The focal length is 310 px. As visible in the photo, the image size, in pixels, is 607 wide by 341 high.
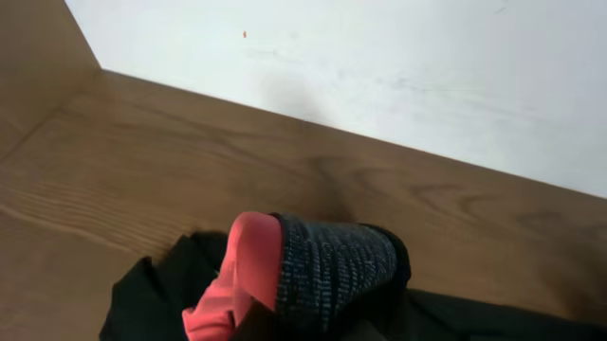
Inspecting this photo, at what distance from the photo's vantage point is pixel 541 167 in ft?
1.952

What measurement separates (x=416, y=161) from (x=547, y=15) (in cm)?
30.3

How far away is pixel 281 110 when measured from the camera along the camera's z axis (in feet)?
2.136

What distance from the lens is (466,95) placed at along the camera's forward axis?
51.6cm

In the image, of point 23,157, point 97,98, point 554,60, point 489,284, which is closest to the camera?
point 554,60

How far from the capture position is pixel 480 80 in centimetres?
48.9

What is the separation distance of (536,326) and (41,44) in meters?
0.934

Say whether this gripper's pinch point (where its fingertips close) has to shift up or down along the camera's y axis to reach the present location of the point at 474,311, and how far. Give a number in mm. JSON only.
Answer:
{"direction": "down", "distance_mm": 175}

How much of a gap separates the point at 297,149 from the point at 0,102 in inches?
20.04

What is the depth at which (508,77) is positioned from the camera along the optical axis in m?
0.474

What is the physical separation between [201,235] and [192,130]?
231 millimetres

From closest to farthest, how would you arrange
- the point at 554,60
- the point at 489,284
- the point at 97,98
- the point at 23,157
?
1. the point at 554,60
2. the point at 489,284
3. the point at 23,157
4. the point at 97,98

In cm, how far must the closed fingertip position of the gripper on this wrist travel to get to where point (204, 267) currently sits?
36.0

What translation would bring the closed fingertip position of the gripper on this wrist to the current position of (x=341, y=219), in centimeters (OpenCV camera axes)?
(6.4, 5.0, 43.6)

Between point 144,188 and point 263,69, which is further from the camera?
point 263,69

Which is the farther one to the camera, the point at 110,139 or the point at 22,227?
the point at 110,139

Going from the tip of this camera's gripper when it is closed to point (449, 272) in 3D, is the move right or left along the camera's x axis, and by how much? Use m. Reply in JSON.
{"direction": "right", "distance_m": 0.234}

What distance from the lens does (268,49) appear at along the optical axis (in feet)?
1.787

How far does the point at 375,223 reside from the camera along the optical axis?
534 millimetres

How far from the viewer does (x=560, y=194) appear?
610 mm

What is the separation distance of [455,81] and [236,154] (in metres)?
0.403

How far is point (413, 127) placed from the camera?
1.965 ft

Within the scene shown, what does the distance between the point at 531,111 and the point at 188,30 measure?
612 millimetres

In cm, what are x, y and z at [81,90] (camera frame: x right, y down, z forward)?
(-47.3, -17.0, 64.2)

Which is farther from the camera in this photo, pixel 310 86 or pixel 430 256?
pixel 310 86

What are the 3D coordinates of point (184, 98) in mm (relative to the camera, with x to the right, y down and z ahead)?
(-259, -156, 658)

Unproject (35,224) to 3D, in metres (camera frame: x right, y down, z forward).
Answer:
(-0.419, 0.084, 0.472)
